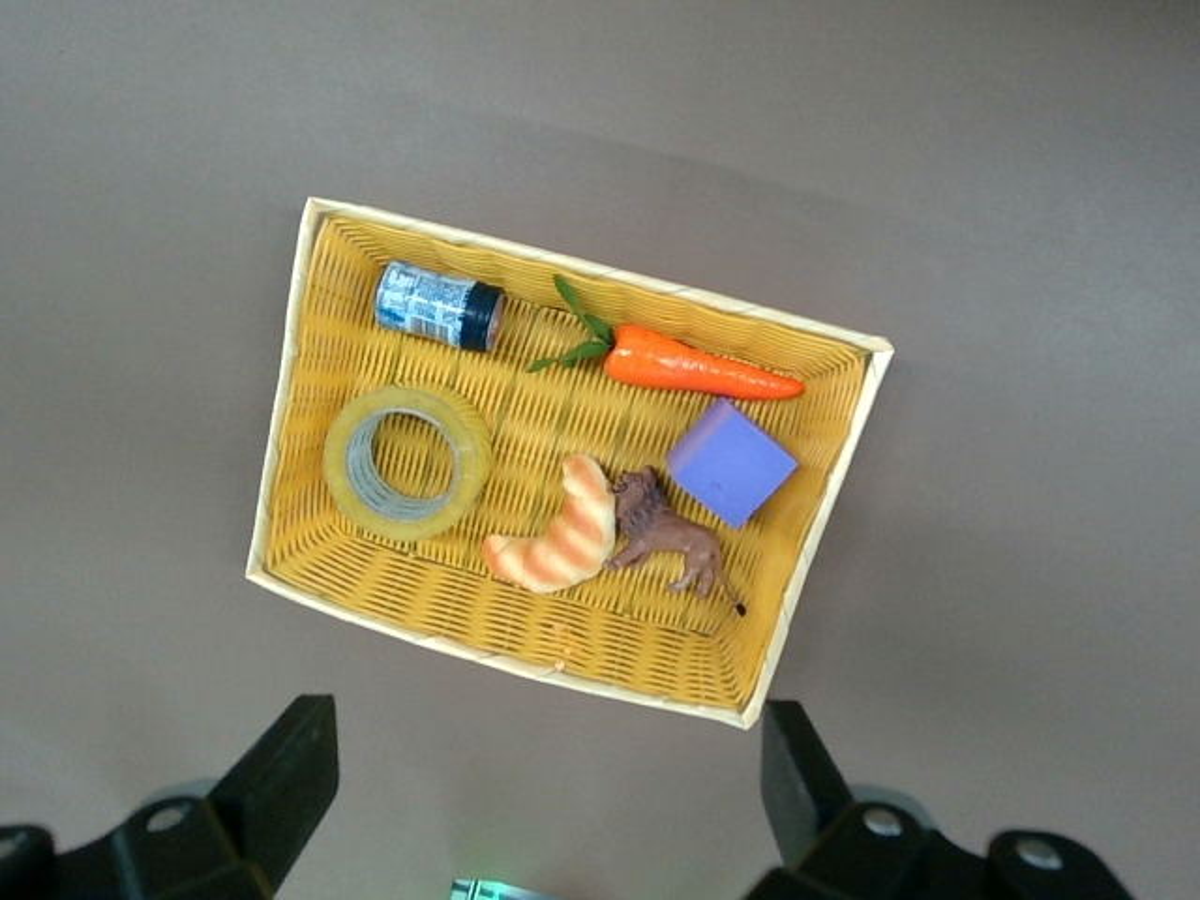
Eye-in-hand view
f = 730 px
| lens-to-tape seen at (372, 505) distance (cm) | 52.7 |
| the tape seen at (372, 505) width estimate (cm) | 11.8 |
